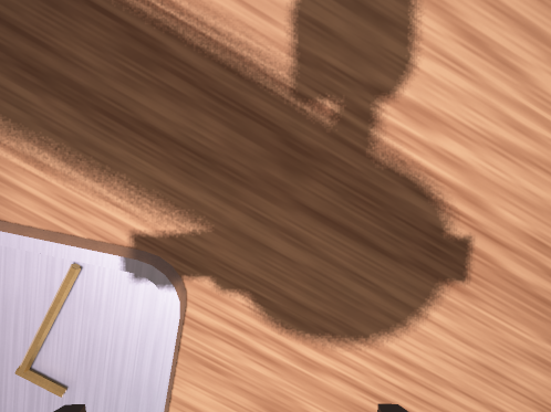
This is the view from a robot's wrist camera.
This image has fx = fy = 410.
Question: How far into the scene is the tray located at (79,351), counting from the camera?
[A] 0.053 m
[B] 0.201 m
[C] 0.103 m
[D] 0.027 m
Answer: B

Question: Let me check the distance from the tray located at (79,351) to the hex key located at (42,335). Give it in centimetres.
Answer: 1.9 cm.

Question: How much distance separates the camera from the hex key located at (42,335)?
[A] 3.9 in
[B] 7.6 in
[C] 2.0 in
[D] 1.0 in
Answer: B

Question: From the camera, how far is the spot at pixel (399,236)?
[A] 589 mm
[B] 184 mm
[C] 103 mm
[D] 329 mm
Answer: B

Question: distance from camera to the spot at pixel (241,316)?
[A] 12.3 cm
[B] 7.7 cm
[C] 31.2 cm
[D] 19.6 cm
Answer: D

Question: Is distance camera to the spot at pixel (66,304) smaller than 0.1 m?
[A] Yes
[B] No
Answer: B

